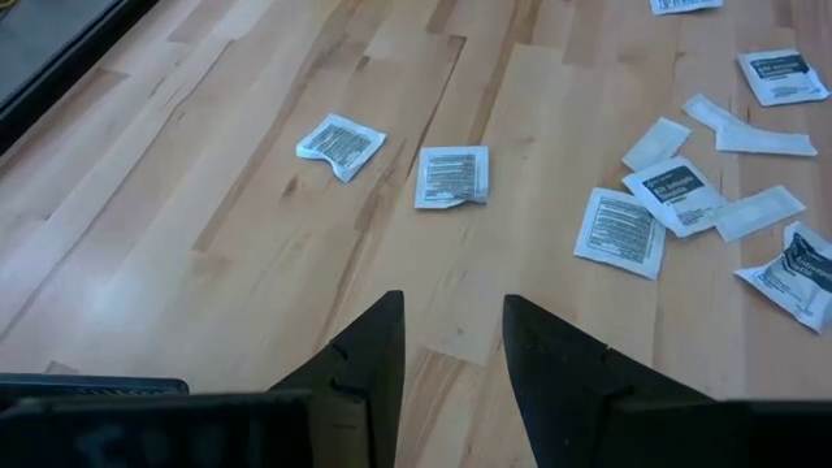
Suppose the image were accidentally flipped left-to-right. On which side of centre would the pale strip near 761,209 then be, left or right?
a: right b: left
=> b: left
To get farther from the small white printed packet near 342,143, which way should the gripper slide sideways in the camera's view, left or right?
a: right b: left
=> a: right
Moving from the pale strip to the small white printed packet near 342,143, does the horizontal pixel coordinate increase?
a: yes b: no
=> b: no
